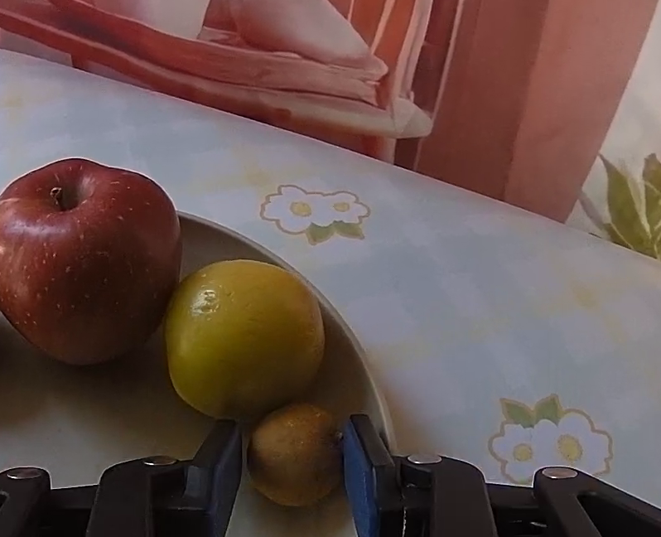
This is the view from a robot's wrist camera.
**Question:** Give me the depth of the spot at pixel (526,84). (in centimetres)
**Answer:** 36.2cm

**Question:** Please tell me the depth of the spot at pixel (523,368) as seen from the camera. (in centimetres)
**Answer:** 22.0cm

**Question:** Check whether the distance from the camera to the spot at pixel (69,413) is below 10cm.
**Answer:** no

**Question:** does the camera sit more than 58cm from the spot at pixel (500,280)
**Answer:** no

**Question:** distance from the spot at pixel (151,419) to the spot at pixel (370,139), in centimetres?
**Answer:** 28.5cm

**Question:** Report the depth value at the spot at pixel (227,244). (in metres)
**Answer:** 0.208m

